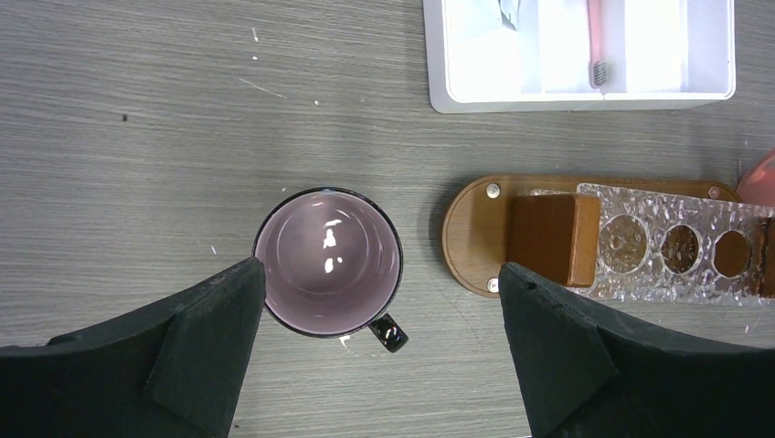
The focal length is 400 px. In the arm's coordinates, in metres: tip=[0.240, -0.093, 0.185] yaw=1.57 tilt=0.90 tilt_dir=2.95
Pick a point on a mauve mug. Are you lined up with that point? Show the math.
Mauve mug: at (326, 246)
Going straight down, the gripper lands at: (337, 246)
Offset right in the image: about -0.008 m
Offset up in the image: about 0.000 m
Image right, in the arm's axes = (cos(yaw), sin(yaw)) = (cos(1.57), sin(1.57)) = (0.001, 1.000)
Image up, in the arm's axes = (-sin(yaw), cos(yaw)) = (-1.000, 0.001)
Move = offset right * image right + offset up * image up = -0.008 * (0.001, 1.000) + 0.000 * (-1.000, 0.001) = (0.000, -0.008) m
New position = tip + move = (0.240, -0.093) + (0.000, -0.008) = (0.240, -0.101) m
Distance to move = sqrt(0.000^2 + (-0.008)^2) = 0.008 m
Lined up (within 0.02 m)? 0.008 < 0.02, so yes
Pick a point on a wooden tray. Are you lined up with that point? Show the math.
Wooden tray: at (474, 228)
Going straight down, the gripper lands at: (337, 246)
Offset right in the image: about 0.107 m
Offset up in the image: about 0.013 m
Image right, in the arm's axes = (cos(yaw), sin(yaw)) = (cos(1.57), sin(1.57)) = (0.001, 1.000)
Image up, in the arm's axes = (-sin(yaw), cos(yaw)) = (-1.000, 0.001)
Move = offset right * image right + offset up * image up = 0.107 * (0.001, 1.000) + 0.013 * (-1.000, 0.001) = (-0.013, 0.107) m
New position = tip + move = (0.240, -0.093) + (-0.013, 0.107) = (0.227, 0.014) m
Distance to move = sqrt((-0.013)^2 + 0.107^2) = 0.108 m
Lined up (within 0.02 m)? 0.108 >= 0.02, so no
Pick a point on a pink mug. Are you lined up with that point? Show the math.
Pink mug: at (757, 184)
Going straight down, the gripper lands at: (337, 246)
Offset right in the image: about 0.400 m
Offset up in the image: about 0.053 m
Image right, in the arm's axes = (cos(yaw), sin(yaw)) = (cos(1.57), sin(1.57)) = (0.001, 1.000)
Image up, in the arm's axes = (-sin(yaw), cos(yaw)) = (-1.000, 0.001)
Move = offset right * image right + offset up * image up = 0.400 * (0.001, 1.000) + 0.053 * (-1.000, 0.001) = (-0.053, 0.400) m
New position = tip + move = (0.240, -0.093) + (-0.053, 0.400) = (0.187, 0.307) m
Distance to move = sqrt((-0.053)^2 + 0.400^2) = 0.403 m
Lined up (within 0.02 m)? 0.403 >= 0.02, so no
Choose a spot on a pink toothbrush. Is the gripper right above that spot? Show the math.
Pink toothbrush: at (599, 67)
Going straight down, the gripper lands at: (337, 246)
Offset right in the image: about 0.233 m
Offset up in the image: about 0.156 m
Image right, in the arm's axes = (cos(yaw), sin(yaw)) = (cos(1.57), sin(1.57)) = (0.001, 1.000)
Image up, in the arm's axes = (-sin(yaw), cos(yaw)) = (-1.000, 0.001)
Move = offset right * image right + offset up * image up = 0.233 * (0.001, 1.000) + 0.156 * (-1.000, 0.001) = (-0.156, 0.233) m
New position = tip + move = (0.240, -0.093) + (-0.156, 0.233) = (0.084, 0.140) m
Distance to move = sqrt((-0.156)^2 + 0.233^2) = 0.280 m
Lined up (within 0.02 m)? 0.280 >= 0.02, so no
